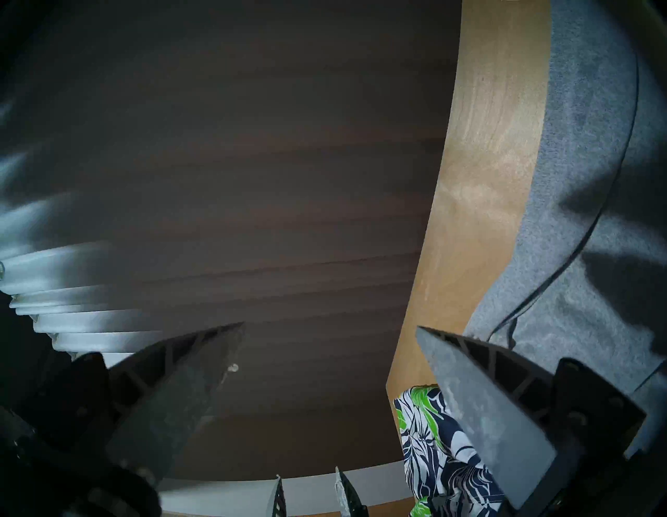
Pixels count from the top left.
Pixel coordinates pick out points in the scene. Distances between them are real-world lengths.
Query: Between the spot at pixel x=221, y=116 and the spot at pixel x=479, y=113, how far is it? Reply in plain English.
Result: Around 68.2 cm.
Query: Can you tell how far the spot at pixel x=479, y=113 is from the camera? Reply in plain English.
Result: 20.6 cm from the camera.
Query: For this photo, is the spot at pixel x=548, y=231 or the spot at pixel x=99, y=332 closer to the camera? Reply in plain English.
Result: I'd say the spot at pixel x=548, y=231.
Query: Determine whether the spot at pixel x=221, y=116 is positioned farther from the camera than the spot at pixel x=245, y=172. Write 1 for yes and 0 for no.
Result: 0
